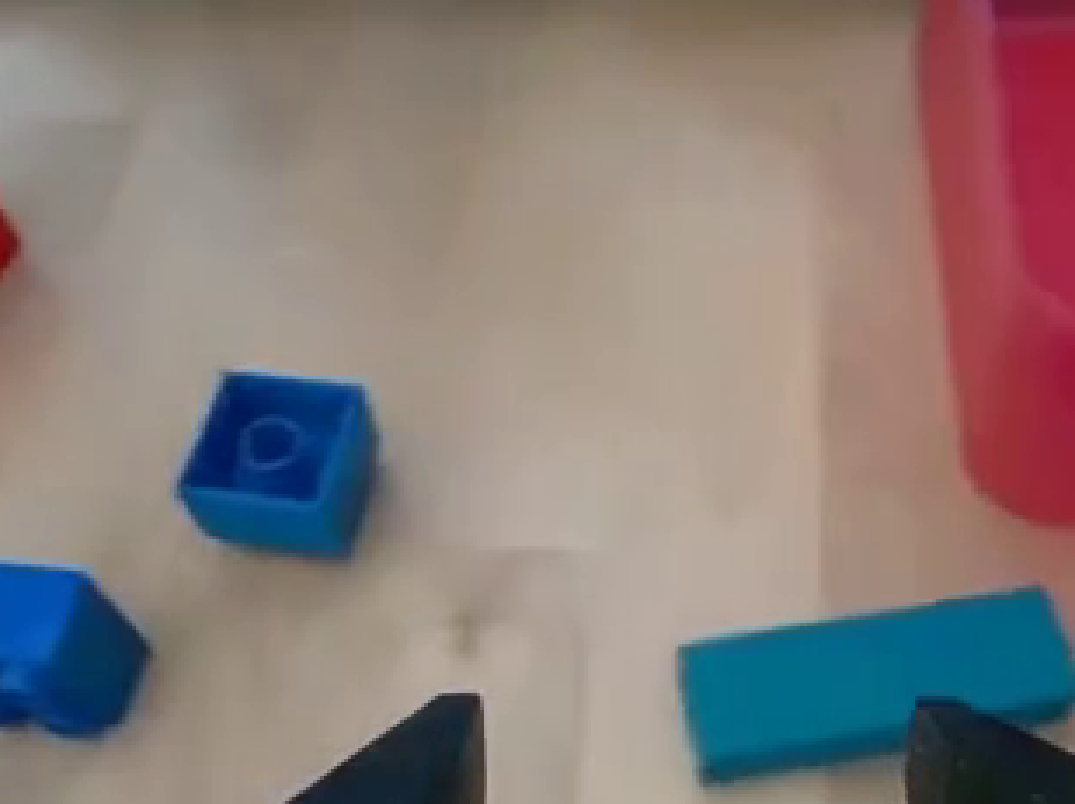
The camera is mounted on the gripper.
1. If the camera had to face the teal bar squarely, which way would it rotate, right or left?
right
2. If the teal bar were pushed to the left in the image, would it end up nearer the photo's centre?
yes
